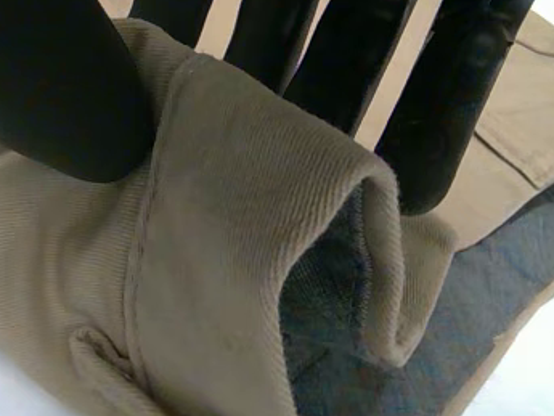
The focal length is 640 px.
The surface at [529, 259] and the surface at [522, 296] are 17 millimeters apart.
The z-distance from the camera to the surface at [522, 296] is 208 millimeters.
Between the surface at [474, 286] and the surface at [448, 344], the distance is 26 millimeters.
